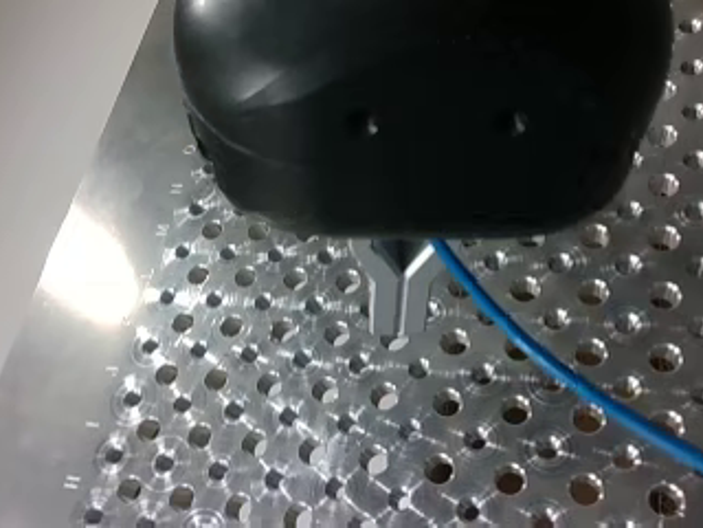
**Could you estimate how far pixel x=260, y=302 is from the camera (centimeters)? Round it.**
24cm

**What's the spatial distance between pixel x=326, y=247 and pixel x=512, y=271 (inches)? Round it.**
3in

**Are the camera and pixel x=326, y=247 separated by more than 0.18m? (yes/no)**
yes

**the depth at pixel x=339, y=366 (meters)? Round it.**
0.22m

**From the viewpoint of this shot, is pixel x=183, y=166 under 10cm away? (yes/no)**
no

